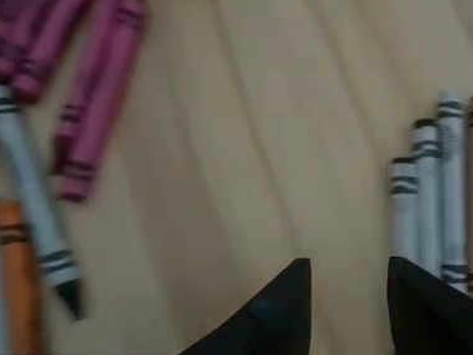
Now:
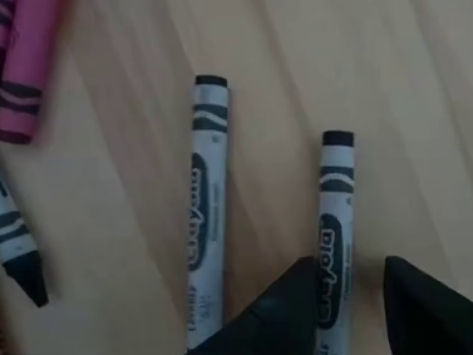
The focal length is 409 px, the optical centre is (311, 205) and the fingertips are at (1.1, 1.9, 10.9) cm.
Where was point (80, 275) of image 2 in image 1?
[108, 299]
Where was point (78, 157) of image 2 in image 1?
[115, 212]
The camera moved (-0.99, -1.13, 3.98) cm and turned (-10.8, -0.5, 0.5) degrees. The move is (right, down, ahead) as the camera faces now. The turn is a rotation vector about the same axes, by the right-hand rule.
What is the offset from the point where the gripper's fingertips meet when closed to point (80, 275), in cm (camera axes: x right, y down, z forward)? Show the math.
Match in image 1: (108, 299)
Lens distortion: small
With the camera's turn undone = (108, 299) rotated by (10.8, 0.5, -0.5) degrees = (118, 222)
Disparity in y = 222 − 275 = -53 px
Pixels from centre = 222 − 205 = 17 px
Depth = (focal length × move down − pixels from centre × move ahead) / disparity = (409 × (-1.13) − 17 × 3.98) / (-53) = (-462.17 − 67.66) / (-53) = -529.83 / (-53) = 10.0 cm
Right of the camera = (x − centre x) × depth / focal length = (80 − 311) × 10.0 / 409 = -5.6 cm
Down from the camera = (y − centre y) × depth / focal length = (275 − 205) × 10.0 / 409 = 1.7 cm
Offset = (right, down, depth) − fingertips = (-5.6, 1.7, 10.0) − (1.1, 1.9, 10.9) = (-6.7, -0.2, -0.9) cm
Between the fingers? no
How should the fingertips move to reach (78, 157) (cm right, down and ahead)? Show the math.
Match in image 1: (115, 212)
Lens distortion: small
With the camera's turn undone = (115, 212) rotated by (10.8, 0.5, -0.5) degrees = (116, 136)
Disparity in x = 116 − 78 = 38 px
Pixels from centre = 116 − 311 = -195 px
Depth = (focal length × move right − pixels from centre × move ahead) / disparity = (409 × (-0.99) − (-195) × 3.98) / 38 = (-404.91 − (-776.1)) / 38 = 371.19 / 38 = 9.8 cm
Right of the camera = (x − centre x) × depth / focal length = (78 − 311) × 9.8 / 409 = -5.6 cm
Down from the camera = (y − centre y) × depth / focal length = (157 − 205) × 9.8 / 409 = -1.2 cm
Offset = (right, down, depth) − fingertips = (-5.6, -1.2, 9.8) − (1.1, 1.9, 10.9) = (-6.7, -3.1, -1.1) cm
Between the fingers? no
